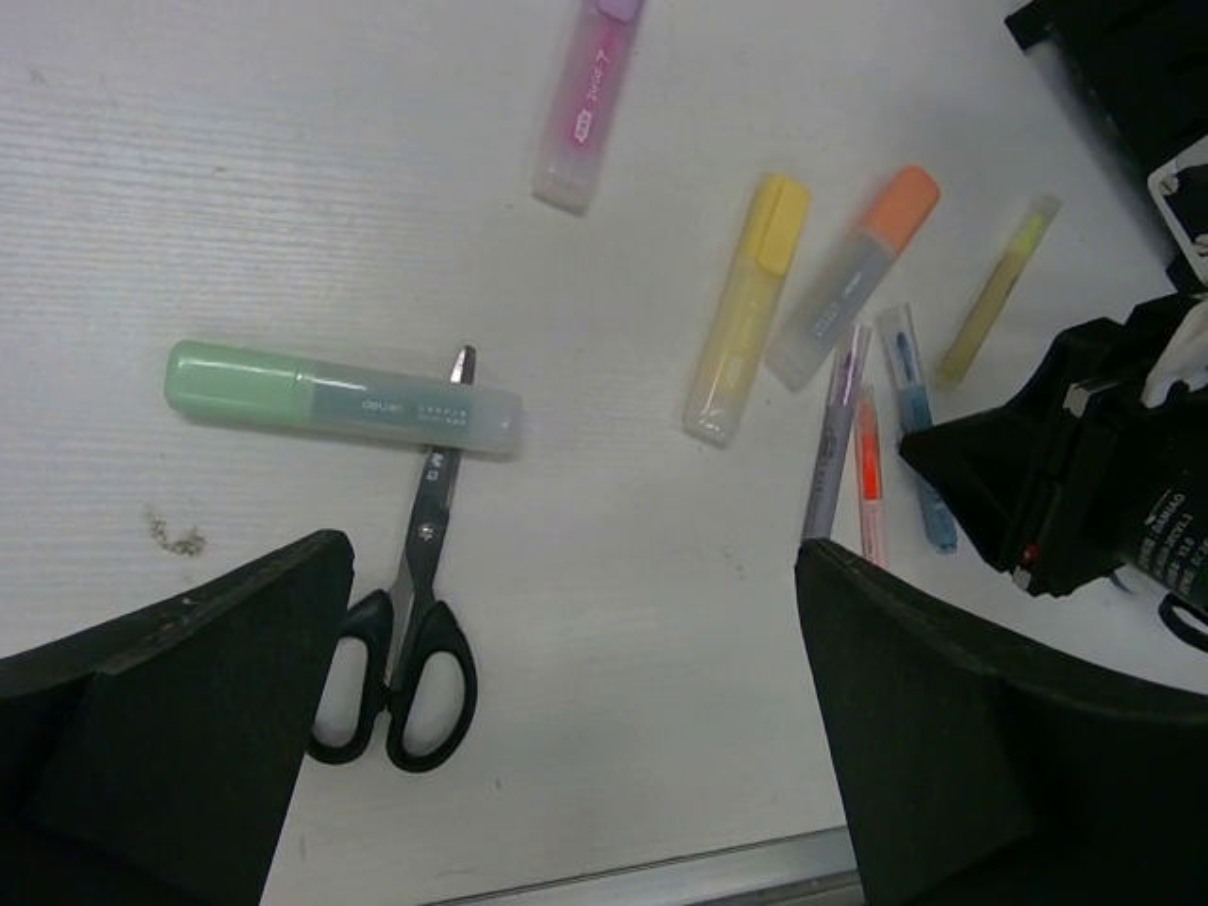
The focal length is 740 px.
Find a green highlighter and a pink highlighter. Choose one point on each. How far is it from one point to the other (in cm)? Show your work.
Green highlighter: at (340, 393), depth ~ 24.9 cm
Pink highlighter: at (589, 104), depth ~ 28.4 cm
Gap in the image plane ~ 14.2 cm
Depth gap = 28.4 - 24.9 = 3.5 cm
Straight-line distance = sqrt(gap in the image plane**2 + depth gap**2) = sqrt(14.2**2 + 3.5**2) = 14.6 cm
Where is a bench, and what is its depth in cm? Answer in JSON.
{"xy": [623, 623], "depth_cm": 30.1}
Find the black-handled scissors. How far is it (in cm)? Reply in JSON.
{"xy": [416, 614], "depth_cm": 26.9}
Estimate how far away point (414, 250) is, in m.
0.274
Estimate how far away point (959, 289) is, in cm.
35.9
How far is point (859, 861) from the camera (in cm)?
11.3
